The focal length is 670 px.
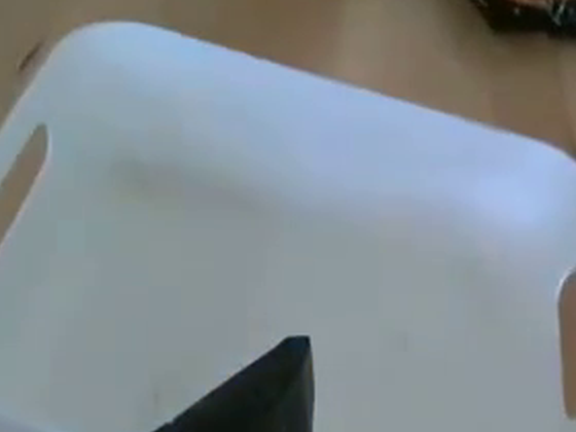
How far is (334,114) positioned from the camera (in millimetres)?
251

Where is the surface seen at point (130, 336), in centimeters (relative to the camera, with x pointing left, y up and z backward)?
(5.7, -4.5, -25.6)

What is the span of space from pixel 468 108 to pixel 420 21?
0.074m

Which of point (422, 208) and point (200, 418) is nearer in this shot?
point (200, 418)

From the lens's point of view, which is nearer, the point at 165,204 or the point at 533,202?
the point at 533,202

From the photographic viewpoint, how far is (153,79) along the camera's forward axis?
252 mm

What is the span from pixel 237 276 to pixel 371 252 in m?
0.060

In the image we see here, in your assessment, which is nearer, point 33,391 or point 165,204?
point 33,391

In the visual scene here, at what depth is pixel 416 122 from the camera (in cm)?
24.7

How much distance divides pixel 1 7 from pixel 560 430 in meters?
0.321

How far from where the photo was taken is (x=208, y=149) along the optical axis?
0.277 metres

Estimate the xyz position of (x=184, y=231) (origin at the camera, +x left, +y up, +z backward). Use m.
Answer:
(0.042, -0.007, -0.288)

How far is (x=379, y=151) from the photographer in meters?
0.261

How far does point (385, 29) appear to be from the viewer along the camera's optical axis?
40.4 cm

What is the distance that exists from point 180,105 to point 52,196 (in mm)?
56

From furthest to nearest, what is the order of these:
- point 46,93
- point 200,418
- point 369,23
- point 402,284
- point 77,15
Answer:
point 369,23, point 77,15, point 402,284, point 46,93, point 200,418

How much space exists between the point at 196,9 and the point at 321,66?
2.95 inches

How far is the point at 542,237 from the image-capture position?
25.9 cm

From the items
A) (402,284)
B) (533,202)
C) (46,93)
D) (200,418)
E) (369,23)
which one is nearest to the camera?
(200,418)

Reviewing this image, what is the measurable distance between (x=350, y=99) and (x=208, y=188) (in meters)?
0.078

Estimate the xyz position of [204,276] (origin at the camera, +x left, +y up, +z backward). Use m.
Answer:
(0.033, -0.025, -0.277)

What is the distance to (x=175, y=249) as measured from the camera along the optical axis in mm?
282

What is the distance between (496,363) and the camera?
268 millimetres
